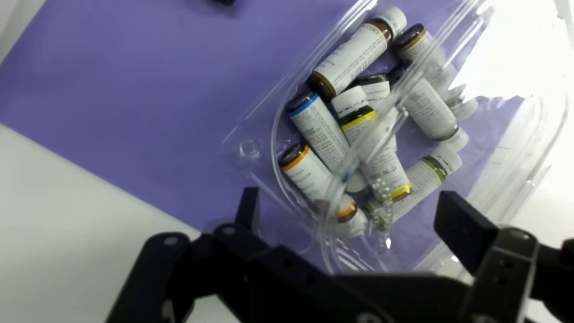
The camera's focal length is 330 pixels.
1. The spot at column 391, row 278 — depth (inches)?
3.7 inches
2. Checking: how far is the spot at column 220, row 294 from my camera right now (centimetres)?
11.7 centimetres
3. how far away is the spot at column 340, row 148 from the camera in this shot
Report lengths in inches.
8.8 inches
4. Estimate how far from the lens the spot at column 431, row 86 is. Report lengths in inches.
9.4 inches
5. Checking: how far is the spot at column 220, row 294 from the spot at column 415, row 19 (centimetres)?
23.9 centimetres
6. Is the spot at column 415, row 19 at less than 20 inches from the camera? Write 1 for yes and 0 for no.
1
